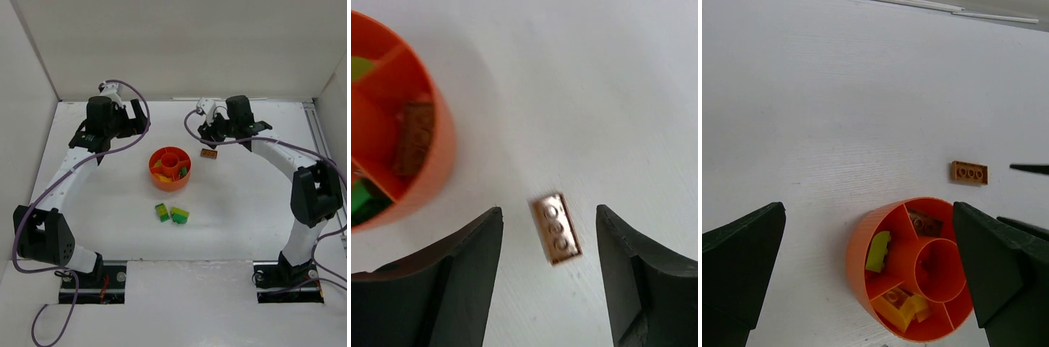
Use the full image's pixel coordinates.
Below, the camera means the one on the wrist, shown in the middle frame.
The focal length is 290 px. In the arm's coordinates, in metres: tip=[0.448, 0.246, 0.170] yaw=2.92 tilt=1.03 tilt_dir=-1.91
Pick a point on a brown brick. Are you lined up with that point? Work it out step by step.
Brown brick: pixel (556, 229)
Going straight down, the gripper lands at: (526, 215)
Offset right in the picture ≈ 0.031 m
Offset up in the picture ≈ -0.014 m
Picture right, in the arm's axes = (cos(yaw), sin(yaw)) = (cos(2.92), sin(2.92)) = (-0.976, 0.220)
Picture up, in the arm's axes = (-sin(yaw), cos(yaw)) = (-0.220, -0.976)
Move = offset right × picture right + offset up × picture up = 0.031 × (-0.976, 0.220) + (-0.014) × (-0.220, -0.976) = (-0.027, 0.020) m
Target = tip + move = (0.448, 0.246) + (-0.027, 0.020) = (0.421, 0.266) m
Length of the move = √((-0.027)² + 0.020²) = 0.034 m
Lined up (within 0.02 m)? 0.034 ≥ 0.02, so no
